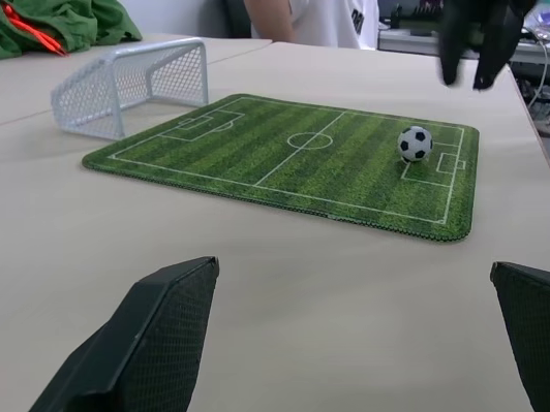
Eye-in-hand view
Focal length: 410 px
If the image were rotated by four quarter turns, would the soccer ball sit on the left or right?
Right
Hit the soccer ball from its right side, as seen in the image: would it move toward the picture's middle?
Yes
